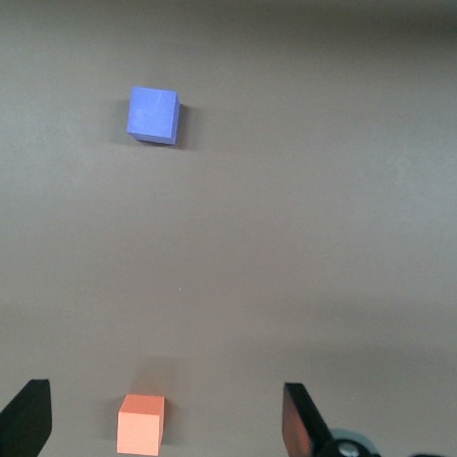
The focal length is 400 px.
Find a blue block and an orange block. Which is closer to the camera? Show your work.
Blue block: pixel (154, 112), depth ~ 51.2 cm
Orange block: pixel (140, 427), depth ~ 56.5 cm
Depths: 51.2 < 56.5
Closer: blue block
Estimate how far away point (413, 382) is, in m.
0.597
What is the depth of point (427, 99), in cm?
55.7
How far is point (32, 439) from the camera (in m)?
0.134
